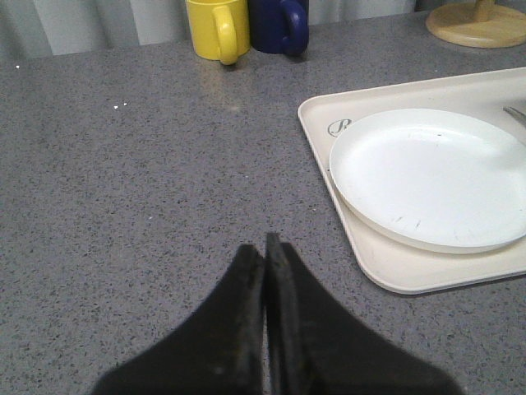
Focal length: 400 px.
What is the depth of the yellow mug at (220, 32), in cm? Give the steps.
True span ≈ 8.2 cm
Opposite edges: (191, 32), (248, 32)
Apparent span = 248 - 191 = 57 px
Distance from the camera = focal length × true span / apparent span = 400 × 8.2 / 57 = 57.5 cm
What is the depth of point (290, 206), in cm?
36.5
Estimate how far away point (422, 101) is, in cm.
47.7
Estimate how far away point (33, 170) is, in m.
0.42
